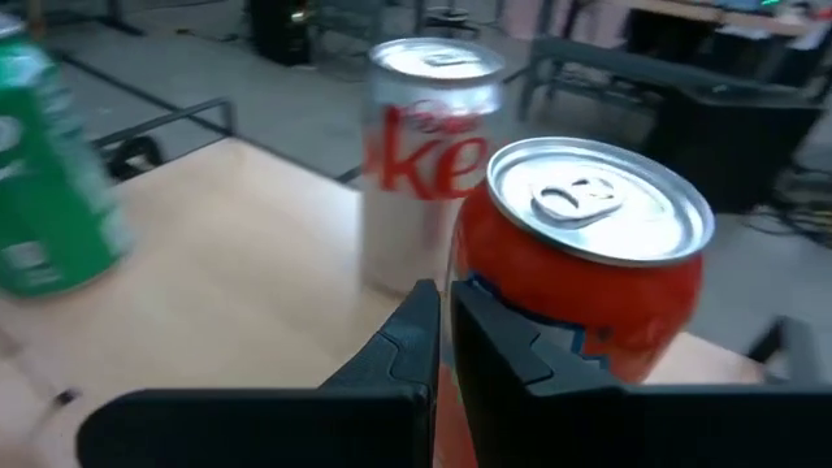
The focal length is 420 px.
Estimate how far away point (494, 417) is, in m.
0.07
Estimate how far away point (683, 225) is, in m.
0.10
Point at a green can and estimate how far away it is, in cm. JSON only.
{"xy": [47, 169], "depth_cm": 18.5}
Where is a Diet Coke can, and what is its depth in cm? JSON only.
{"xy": [429, 143], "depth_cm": 17.4}
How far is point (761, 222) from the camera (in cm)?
207.0
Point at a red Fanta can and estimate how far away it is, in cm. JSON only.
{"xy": [586, 260], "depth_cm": 9.3}
